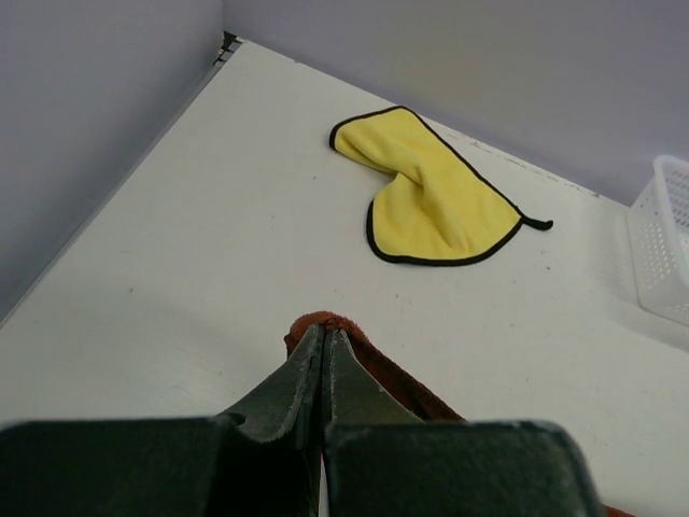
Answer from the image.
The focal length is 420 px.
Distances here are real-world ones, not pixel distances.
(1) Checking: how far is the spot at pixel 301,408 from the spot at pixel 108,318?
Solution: Straight line: 417 mm.
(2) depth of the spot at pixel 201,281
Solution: I'd say 465 mm.
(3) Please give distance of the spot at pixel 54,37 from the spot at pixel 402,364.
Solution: roughly 466 mm
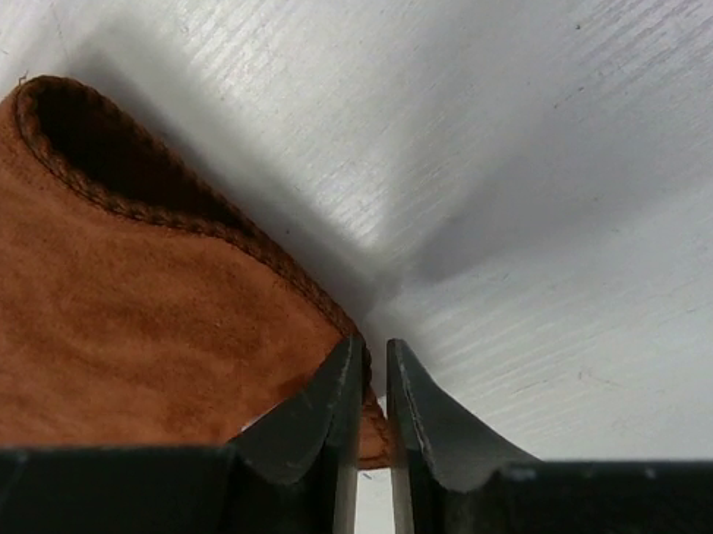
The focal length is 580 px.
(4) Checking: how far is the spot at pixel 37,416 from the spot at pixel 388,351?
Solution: Straight line: 164 mm.
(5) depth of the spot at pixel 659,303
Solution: I'd say 143 mm.
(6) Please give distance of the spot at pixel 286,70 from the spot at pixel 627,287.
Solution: roughly 97 mm
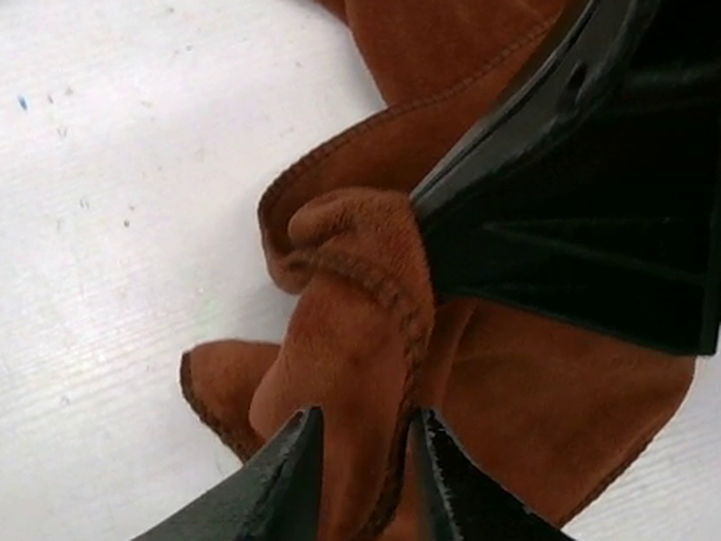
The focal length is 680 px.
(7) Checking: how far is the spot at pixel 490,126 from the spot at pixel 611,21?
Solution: Straight line: 40 mm.
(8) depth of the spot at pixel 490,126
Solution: I'd say 141 mm.
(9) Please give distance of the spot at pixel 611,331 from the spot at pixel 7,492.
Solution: roughly 233 mm
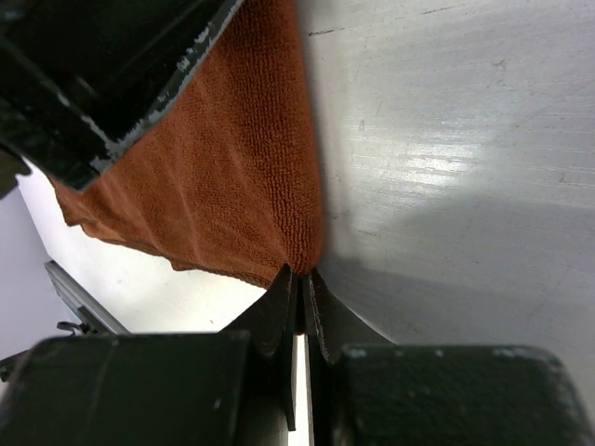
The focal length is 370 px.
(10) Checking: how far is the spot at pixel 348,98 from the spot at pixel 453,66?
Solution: Straight line: 32 mm.
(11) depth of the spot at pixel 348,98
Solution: I'd say 109 mm.
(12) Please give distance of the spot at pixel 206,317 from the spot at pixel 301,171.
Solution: roughly 160 mm
